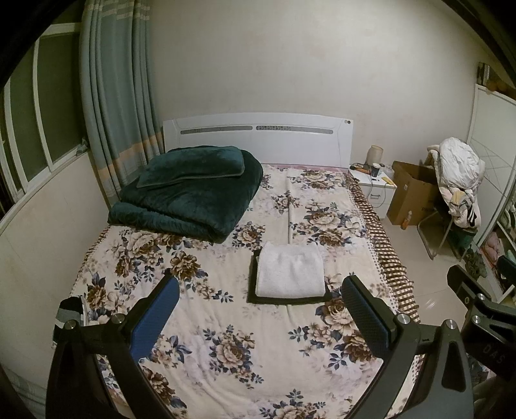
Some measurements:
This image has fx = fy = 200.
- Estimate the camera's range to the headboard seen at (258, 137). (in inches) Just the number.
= 62
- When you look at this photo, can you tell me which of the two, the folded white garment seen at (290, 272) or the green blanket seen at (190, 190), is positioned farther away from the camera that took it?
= green blanket
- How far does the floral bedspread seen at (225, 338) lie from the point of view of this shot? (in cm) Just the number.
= 58
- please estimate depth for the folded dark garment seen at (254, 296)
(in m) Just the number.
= 0.71
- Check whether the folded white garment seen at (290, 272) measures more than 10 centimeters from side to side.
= Yes.
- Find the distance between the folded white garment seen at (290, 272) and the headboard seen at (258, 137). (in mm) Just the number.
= 1231
